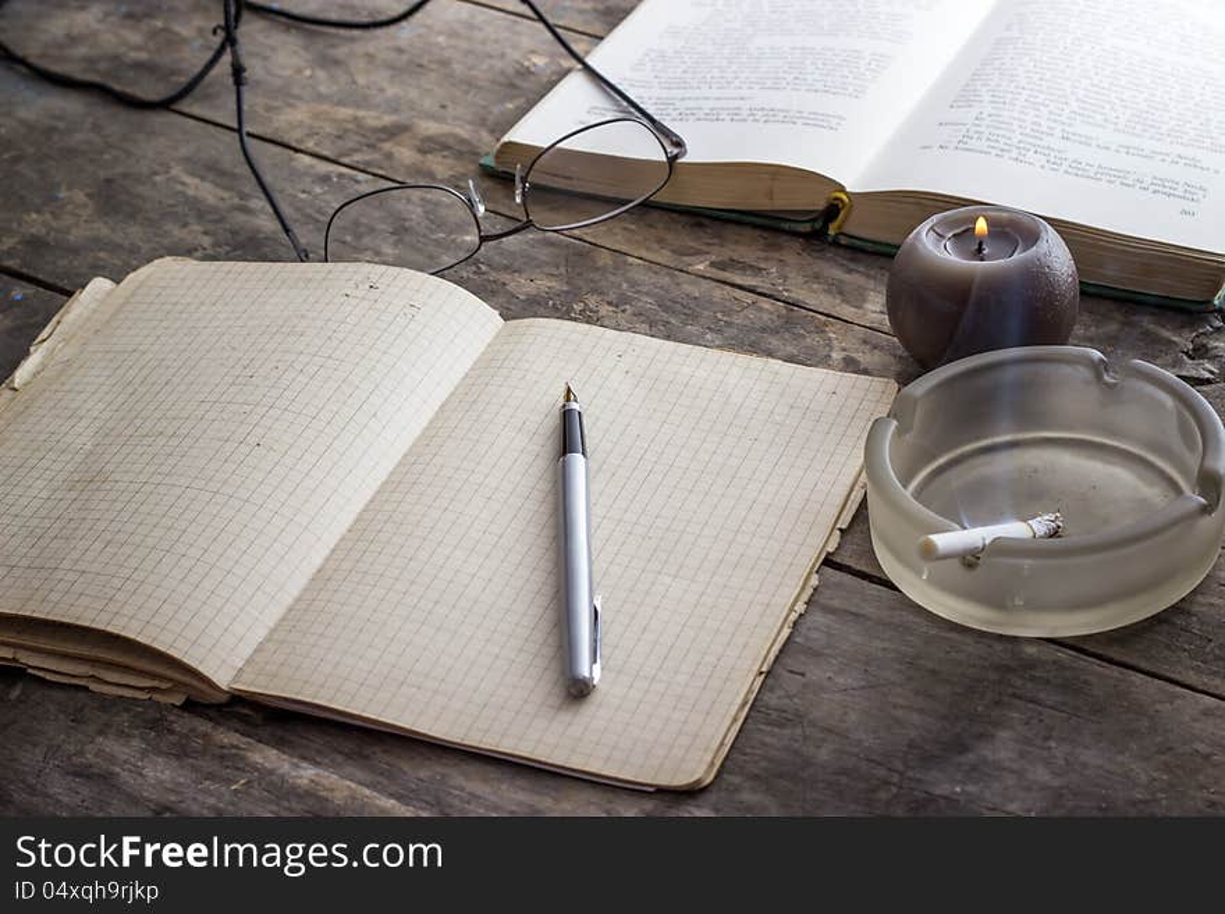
The length of the yellowed notebook page seen at (659, 554) is about 22.4 centimetres.
Lengthwise, the eyeglass lens seen at (405, 230) comes in at around 6.0 centimetres.
In the real world, the longest dimension of the eyeglasses seen at (538, 192) is about 14.1 centimetres.
The yellowed notebook page seen at (659, 554) has a width of 15.0 centimetres.
From the image, the width of the pen clip is estimated at 0.3 centimetres.
Given the eyeglass lens seen at (405, 230) and the candle, the farther one from the lens is the eyeglass lens.
Measured across, the candle comes to 6.2 centimetres.
